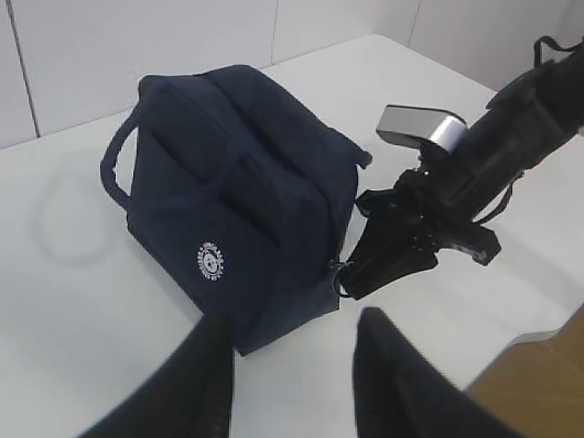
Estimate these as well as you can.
What's the distance to the surface at (183, 40) from the camera position in millimeters? No need to be exact. 758 mm
Depth estimate for the round white logo at (214, 261), please. In millimeters, please. No need to be exact. 469 mm
What distance separates the surface at (390, 251) from the camera in millimeters? No need to be exact. 431 mm
Estimate the true distance between the round white logo at (214, 261) and the surface at (375, 228). In millimeters, please. No need to be exact. 141 mm
camera to the surface at (375, 228) distance pls
In millimeters, please. No need to be exact. 444 mm
Now find how far the surface at (289, 66) is from the surface at (390, 251). In millimeters, please. No need to be exact. 575 mm
